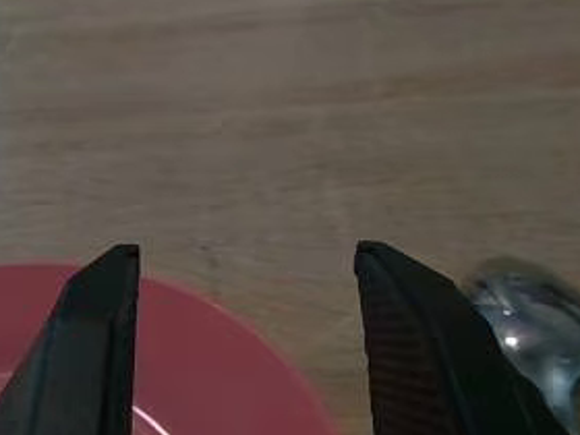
The estimated depth of pixel <367, 11> from the camera is 0.493 m.
The estimated depth of pixel <160, 3> from the camera is 0.523 m.
The estimated depth of pixel <40, 384> from the camera is 0.077 m.
The estimated depth of pixel <349, 17> from the camera is 0.487 m.
The estimated depth of pixel <108, 415> from the camera is 0.076 m.
